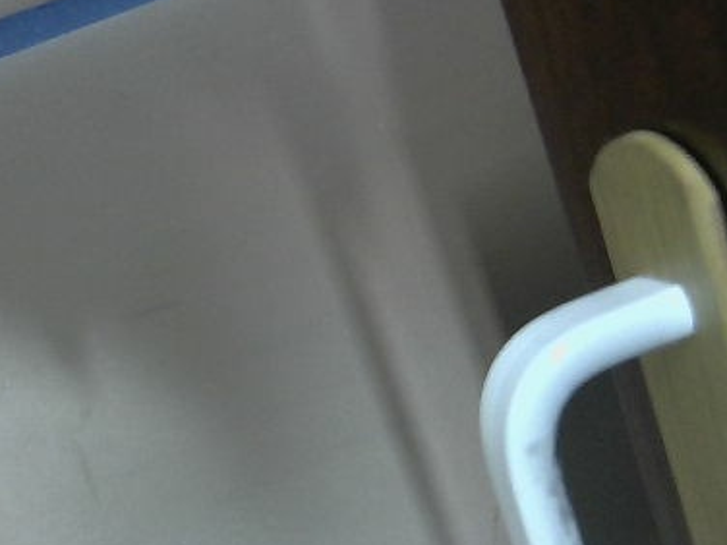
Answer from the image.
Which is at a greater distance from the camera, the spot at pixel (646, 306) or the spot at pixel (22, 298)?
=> The spot at pixel (22, 298).
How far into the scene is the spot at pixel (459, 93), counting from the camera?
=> 277 millimetres.
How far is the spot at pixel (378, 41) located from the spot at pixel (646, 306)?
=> 156 millimetres.
